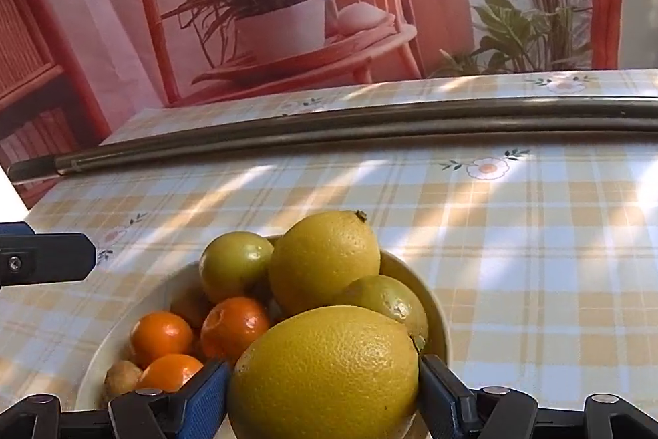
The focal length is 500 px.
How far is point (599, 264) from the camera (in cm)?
25.0
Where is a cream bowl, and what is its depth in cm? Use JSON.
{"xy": [436, 319], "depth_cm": 22.3}
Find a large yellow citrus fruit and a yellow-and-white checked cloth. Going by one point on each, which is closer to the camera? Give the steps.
Large yellow citrus fruit: pixel (324, 395), depth ≈ 11.0 cm
Yellow-and-white checked cloth: pixel (646, 251), depth ≈ 24.5 cm
Comparison: 11.0 < 24.5
Answer: large yellow citrus fruit
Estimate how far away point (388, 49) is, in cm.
78.0
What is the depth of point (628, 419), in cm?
7.5
